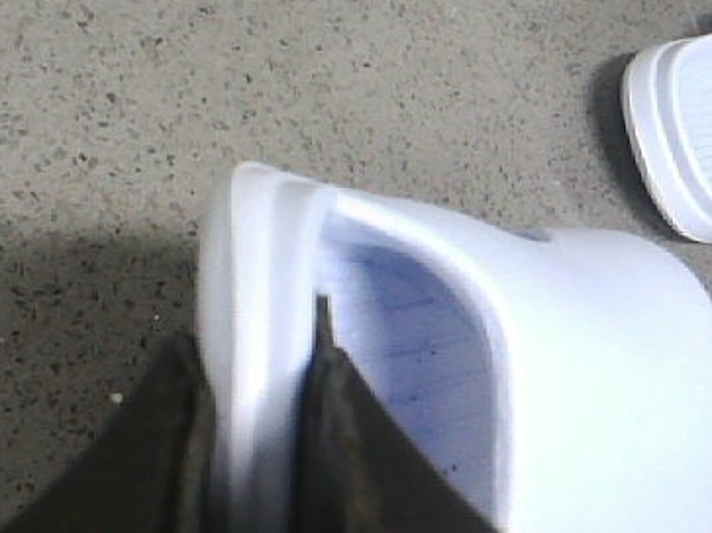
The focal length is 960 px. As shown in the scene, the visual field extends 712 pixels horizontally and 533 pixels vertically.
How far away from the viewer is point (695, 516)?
185mm

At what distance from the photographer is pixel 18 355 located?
0.224 meters

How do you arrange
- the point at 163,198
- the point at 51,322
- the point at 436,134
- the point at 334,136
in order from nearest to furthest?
the point at 51,322 < the point at 163,198 < the point at 334,136 < the point at 436,134

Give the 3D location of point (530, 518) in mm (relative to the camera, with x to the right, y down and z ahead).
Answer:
(27, 39, 157)

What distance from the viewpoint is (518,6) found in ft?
1.261

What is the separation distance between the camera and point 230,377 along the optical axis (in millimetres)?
115

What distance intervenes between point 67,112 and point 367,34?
11.9 cm

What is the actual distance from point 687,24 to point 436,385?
34.5 centimetres

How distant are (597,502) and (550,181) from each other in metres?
0.208

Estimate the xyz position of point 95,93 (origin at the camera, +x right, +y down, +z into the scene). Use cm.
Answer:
(-7.2, -4.8, 25.8)

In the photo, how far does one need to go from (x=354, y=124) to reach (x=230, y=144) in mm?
50

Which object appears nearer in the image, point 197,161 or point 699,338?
point 699,338

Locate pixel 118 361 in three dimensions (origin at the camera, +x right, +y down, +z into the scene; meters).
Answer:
(-0.059, 0.024, 0.239)

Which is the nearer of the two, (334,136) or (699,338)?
(699,338)

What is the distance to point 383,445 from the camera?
96 mm

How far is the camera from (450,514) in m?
0.086

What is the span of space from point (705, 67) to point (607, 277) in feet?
0.750

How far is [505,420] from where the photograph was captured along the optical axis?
157 millimetres

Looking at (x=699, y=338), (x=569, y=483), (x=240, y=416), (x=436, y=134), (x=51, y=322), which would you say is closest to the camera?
(x=240, y=416)

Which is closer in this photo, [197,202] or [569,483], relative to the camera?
[569,483]

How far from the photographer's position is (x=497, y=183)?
344mm

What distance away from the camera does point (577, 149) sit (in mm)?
377

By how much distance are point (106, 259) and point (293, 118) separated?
8.2 centimetres
